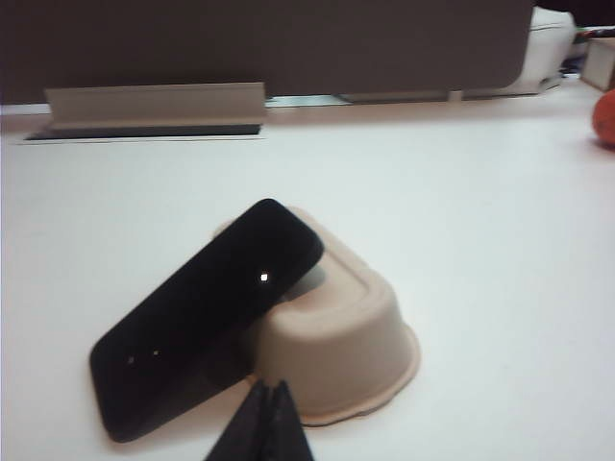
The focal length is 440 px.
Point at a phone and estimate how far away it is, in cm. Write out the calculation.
Position in the image: (174, 352)
Endpoints: (102, 417), (315, 233)
Apparent span = √((315 − 102)² + (417 − 233)²) = 281 px
Physical span ≈ 16.1 cm
Distance = focal length × physical span / apparent span = 440 × 16.1 / 281 = 25.2 cm
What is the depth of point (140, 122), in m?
0.750
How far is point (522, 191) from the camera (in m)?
0.477
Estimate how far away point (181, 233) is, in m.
0.433
